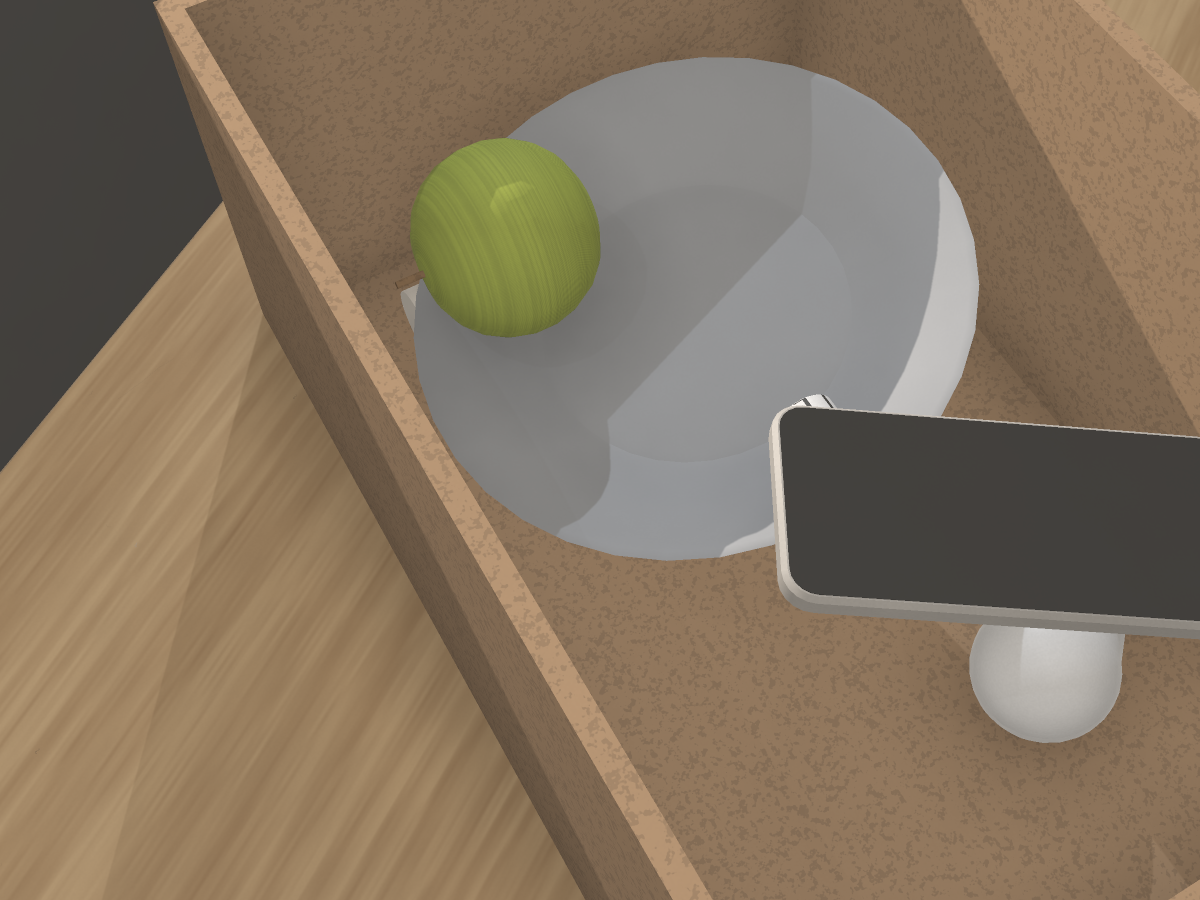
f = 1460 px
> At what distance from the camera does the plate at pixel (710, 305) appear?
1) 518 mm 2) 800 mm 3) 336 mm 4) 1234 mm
1) 518 mm
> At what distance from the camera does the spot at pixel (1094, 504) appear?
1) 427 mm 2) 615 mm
1) 427 mm
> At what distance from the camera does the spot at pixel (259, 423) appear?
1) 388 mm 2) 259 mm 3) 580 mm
3) 580 mm
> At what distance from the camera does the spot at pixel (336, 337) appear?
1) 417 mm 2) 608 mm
1) 417 mm
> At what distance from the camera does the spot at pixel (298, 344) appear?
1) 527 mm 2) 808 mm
1) 527 mm
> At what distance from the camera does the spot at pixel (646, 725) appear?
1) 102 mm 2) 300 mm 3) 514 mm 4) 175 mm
3) 514 mm
